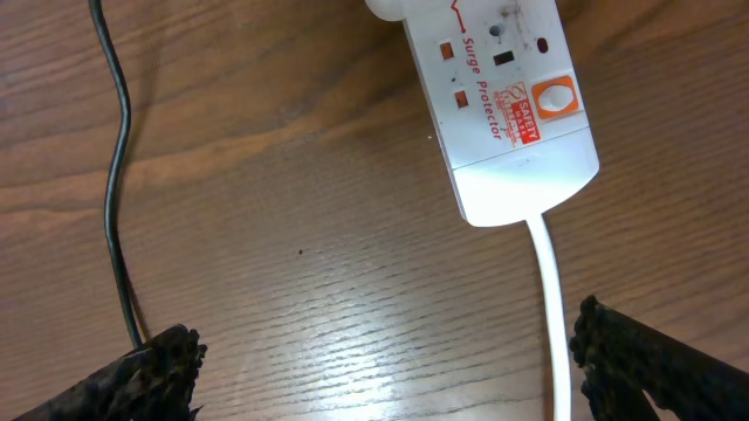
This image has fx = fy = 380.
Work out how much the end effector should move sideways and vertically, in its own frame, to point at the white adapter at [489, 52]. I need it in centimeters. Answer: Shift 5.1cm right and 6.5cm up.
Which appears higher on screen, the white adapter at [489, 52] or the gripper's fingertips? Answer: In the camera image, the white adapter at [489, 52] appears higher than the gripper's fingertips.
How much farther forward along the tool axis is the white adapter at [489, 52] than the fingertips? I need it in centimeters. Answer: The white adapter at [489, 52] is 10.7cm ahead.
